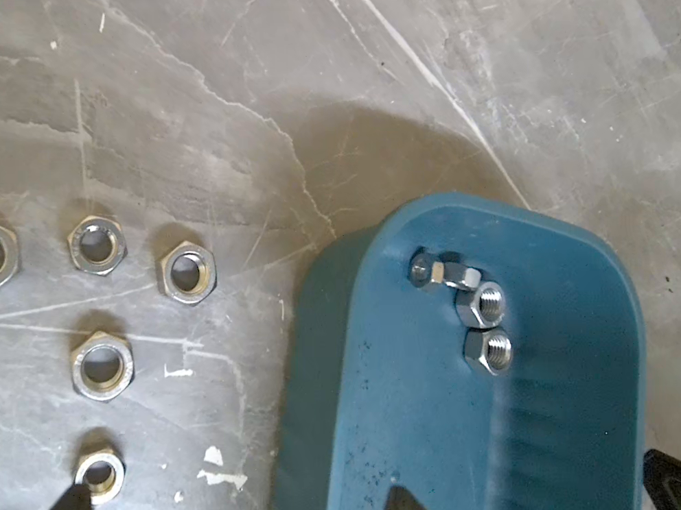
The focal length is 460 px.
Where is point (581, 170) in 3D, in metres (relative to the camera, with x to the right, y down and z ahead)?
(0.152, -0.053, 0.353)

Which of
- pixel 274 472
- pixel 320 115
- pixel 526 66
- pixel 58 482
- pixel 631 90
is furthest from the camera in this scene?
pixel 631 90

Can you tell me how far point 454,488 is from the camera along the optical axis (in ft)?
0.89

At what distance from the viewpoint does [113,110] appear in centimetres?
18.0

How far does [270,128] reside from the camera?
0.22 m

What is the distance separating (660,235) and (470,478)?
234 millimetres

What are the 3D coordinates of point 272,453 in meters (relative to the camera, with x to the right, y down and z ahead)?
(-0.033, 0.088, 0.216)

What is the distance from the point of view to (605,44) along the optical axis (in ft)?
1.23

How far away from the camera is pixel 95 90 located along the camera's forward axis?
0.18 m

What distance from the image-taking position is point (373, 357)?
0.807 ft

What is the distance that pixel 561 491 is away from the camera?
0.867ft

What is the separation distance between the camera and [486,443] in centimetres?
28.6

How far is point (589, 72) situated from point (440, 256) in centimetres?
19.0

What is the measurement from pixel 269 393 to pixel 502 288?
148mm

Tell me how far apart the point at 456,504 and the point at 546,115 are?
0.754 feet

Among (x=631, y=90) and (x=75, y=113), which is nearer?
(x=75, y=113)

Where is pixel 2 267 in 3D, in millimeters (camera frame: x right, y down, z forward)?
(-123, 4, 144)

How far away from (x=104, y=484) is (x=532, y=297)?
0.24 metres

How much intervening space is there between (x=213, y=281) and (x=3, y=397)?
93 millimetres

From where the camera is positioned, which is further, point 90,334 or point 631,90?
point 631,90

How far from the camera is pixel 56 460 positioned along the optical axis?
0.531 ft

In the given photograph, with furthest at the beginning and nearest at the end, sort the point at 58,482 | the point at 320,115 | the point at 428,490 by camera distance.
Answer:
the point at 428,490 > the point at 320,115 > the point at 58,482

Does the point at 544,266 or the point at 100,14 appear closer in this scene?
the point at 100,14
